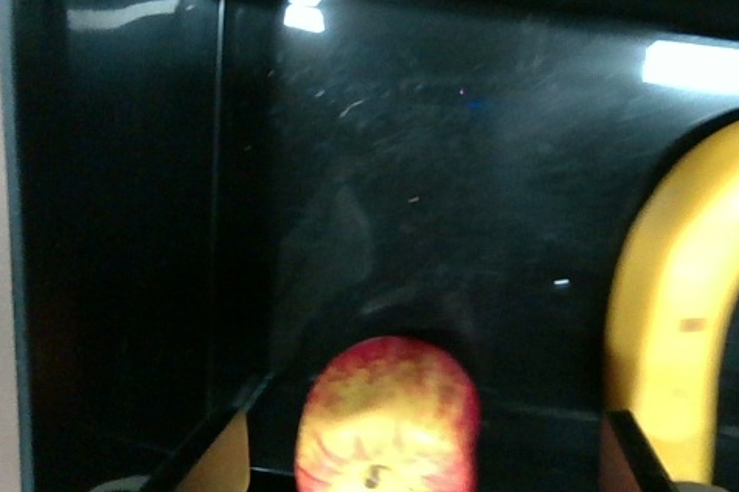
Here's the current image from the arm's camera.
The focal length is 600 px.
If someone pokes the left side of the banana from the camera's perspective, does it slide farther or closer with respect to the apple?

Farther

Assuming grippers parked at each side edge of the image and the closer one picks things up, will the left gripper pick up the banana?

No

